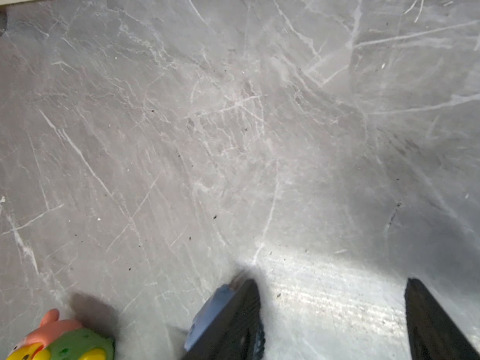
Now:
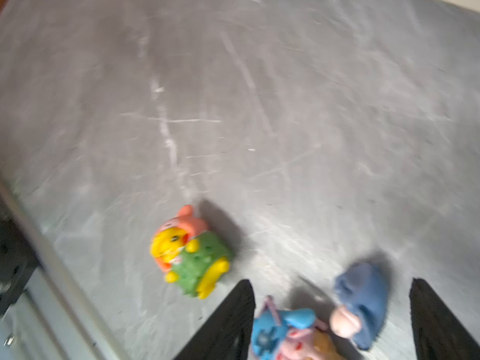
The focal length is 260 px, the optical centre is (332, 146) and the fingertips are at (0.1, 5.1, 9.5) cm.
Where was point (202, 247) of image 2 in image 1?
[54, 354]
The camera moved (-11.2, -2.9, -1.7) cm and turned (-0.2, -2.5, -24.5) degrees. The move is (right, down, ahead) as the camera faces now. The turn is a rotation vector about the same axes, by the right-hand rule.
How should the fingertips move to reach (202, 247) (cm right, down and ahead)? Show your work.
Match in image 1: (54, 354)
Lens distortion: small
Corrected for the turn = (54, 354) rotated by (0.2, 2.5, 24.5) degrees = (21, 218)
Disparity in x = 21 - 202 = -181 px
Pixels from centre = 21 - 332 = -311 px
Depth = (focal length * move right - pixels from centre * move ahead) / disparity = (260 * (-11.2) - (-311) * (-1.7)) / (-181) = (-2912 - 528.7) / (-181) = -3440.7 / (-181) = 19.0 cm
Right of the camera ≈ -9.5 cm
Down from the camera ≈ 6.9 cm
Offset = (right, down, depth) - fingertips = (-9.5, 6.9, 19.0) - (0.1, 5.1, 9.5) = (-9.6, 1.8, 9.5) cm
Would the fingertips close on that exact spot? no
